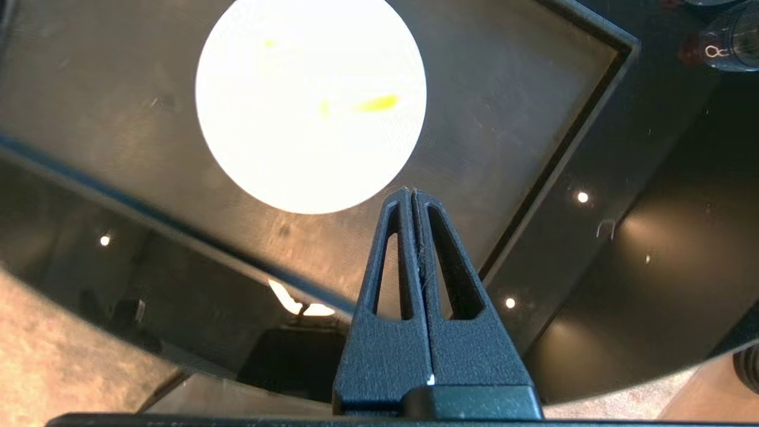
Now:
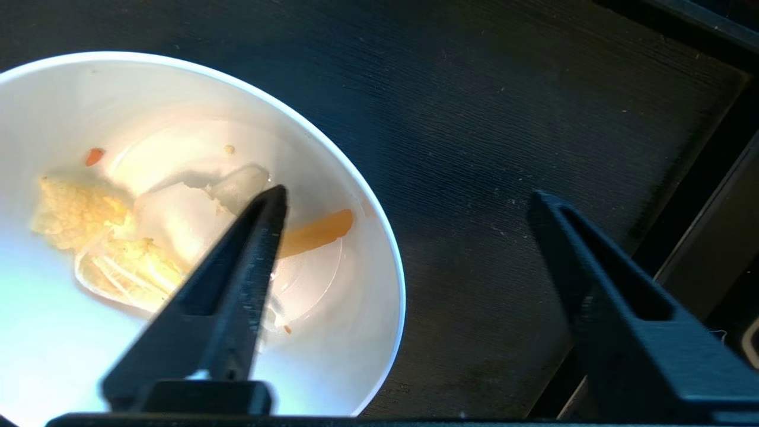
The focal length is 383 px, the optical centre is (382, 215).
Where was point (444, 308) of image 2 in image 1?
[441, 172]
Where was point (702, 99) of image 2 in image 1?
[592, 64]
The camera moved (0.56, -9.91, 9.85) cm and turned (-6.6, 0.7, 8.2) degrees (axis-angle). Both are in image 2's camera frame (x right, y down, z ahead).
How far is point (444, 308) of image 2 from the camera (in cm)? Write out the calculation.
Same point in image 1: (441, 172)
Lens distortion: small
Without the rotation = (441, 172) rotated by (6.6, -0.7, -8.2) degrees = (427, 119)
Disparity in y = 119 − 308 = -189 px
Pixels from centre = 119 − 215 = -96 px
Depth = (focal length × move down − pixels from centre × move ahead) ÷ disparity = (383 × (-9.91) − (-96) × 9.85) ÷ (-189) = (-3795.53 − (-945.6)) ÷ (-189) = -2849.93 ÷ (-189) = 15.1 cm
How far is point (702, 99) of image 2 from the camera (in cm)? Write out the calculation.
Same point in image 1: (592, 64)
Lens distortion: small
Without the rotation = (592, 64) rotated by (6.6, -0.7, -8.2) degrees = (570, -19)
Disparity in x = 570 − 702 = -132 px
Pixels from centre = 570 − 382 = 188 px
Depth = (focal length × move right − pixels from centre × move ahead) ÷ disparity = (383 × 0.56 − 188 × 9.85) ÷ (-132) = (214.48 − 1851.8) ÷ (-132) = -1637.32 ÷ (-132) = 12.4 cm
